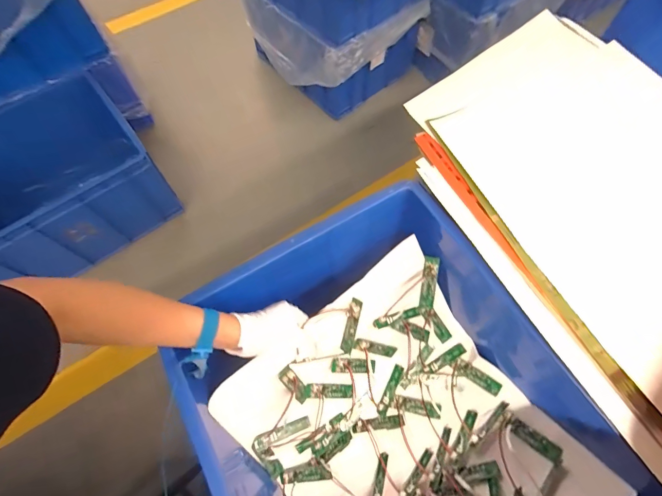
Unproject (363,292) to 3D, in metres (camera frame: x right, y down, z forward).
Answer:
(0.046, 0.064, 0.503)

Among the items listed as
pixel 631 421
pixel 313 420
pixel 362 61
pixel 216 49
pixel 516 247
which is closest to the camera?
pixel 631 421

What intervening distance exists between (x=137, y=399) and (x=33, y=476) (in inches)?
10.34

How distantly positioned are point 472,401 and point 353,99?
3.726ft

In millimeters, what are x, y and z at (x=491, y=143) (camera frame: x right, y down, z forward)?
(249, -163, 549)

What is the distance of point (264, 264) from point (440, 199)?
270 millimetres

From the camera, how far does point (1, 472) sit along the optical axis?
0.853 m

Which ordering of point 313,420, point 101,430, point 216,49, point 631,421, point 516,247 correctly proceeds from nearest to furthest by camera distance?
point 631,421 → point 516,247 → point 313,420 → point 101,430 → point 216,49

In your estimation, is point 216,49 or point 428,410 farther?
point 216,49

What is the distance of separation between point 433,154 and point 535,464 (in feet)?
1.448

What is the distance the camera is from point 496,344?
0.579 metres

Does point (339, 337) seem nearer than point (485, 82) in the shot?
Yes

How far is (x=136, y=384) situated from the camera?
0.964 metres

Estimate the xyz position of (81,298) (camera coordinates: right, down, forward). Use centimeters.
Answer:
(-23.6, 4.8, 33.4)

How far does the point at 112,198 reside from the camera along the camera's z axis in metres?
0.930

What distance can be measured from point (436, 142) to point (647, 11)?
0.667 meters

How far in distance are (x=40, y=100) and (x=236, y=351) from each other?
110.0 cm

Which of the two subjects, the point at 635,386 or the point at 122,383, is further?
the point at 122,383

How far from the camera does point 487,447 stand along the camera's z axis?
491mm

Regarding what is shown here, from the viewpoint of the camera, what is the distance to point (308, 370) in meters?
0.508

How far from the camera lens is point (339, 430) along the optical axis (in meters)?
0.551

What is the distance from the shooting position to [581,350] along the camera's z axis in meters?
0.421

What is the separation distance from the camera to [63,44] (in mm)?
936
